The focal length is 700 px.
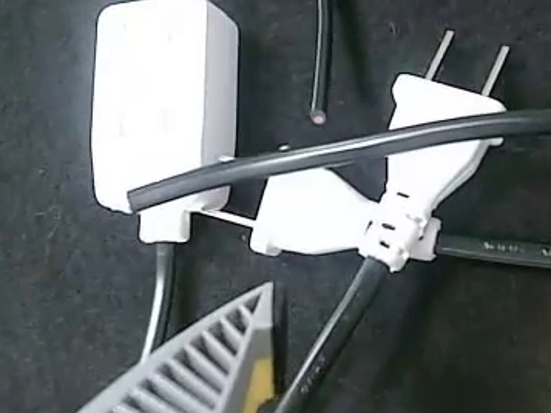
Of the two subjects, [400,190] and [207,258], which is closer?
[400,190]

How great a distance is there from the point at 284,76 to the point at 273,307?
0.07 metres

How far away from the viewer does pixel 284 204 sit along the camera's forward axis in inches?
5.80

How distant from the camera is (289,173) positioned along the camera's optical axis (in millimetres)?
145

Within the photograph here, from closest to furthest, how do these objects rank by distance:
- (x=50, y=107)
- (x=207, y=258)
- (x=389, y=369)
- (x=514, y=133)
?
(x=514, y=133)
(x=389, y=369)
(x=207, y=258)
(x=50, y=107)

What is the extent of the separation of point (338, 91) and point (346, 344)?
5.9 centimetres

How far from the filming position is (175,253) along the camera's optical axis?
0.17m

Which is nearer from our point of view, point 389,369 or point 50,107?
point 389,369

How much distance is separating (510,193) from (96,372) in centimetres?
10.8

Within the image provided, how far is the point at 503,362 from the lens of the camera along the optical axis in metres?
0.14

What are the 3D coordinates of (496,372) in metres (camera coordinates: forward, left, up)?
(0.141, -0.045, -0.034)

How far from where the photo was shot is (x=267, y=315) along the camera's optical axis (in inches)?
4.52

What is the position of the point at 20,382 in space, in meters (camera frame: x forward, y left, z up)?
(0.184, 0.065, -0.045)

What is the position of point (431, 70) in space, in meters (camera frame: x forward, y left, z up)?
(0.157, -0.035, 0.031)

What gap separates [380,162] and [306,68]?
0.103 ft

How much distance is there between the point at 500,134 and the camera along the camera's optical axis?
0.13 metres

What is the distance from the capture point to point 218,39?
0.17 m

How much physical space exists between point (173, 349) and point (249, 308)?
0.02 metres

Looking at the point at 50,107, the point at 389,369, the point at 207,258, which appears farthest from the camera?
the point at 50,107

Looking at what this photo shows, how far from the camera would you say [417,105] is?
141 millimetres

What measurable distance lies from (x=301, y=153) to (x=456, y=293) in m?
0.04

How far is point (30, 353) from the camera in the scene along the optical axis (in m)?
0.18
